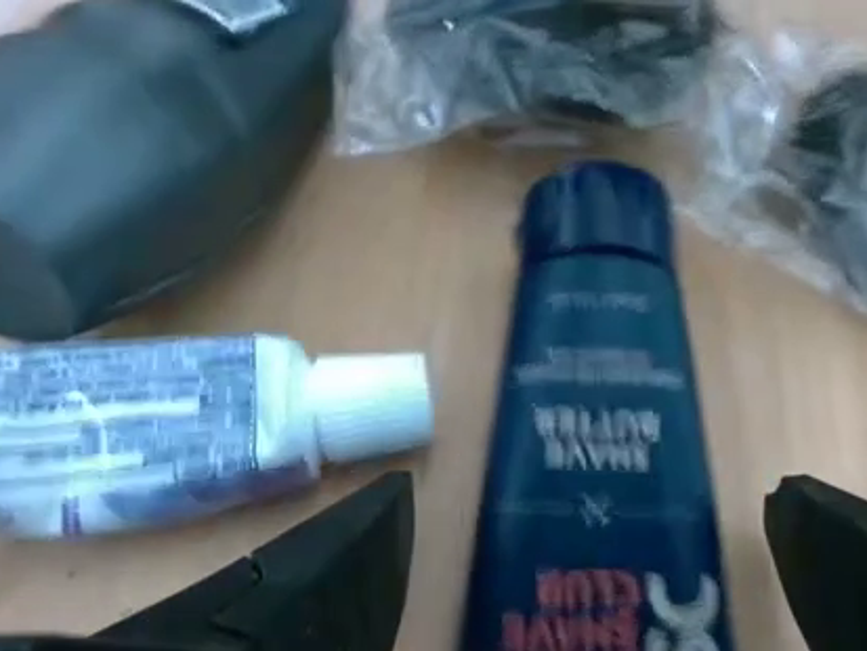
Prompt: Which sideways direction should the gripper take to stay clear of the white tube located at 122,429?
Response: right

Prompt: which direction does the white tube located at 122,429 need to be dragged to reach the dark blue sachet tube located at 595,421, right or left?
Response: right

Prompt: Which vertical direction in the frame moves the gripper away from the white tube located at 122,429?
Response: down

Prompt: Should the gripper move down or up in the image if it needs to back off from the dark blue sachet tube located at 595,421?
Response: down

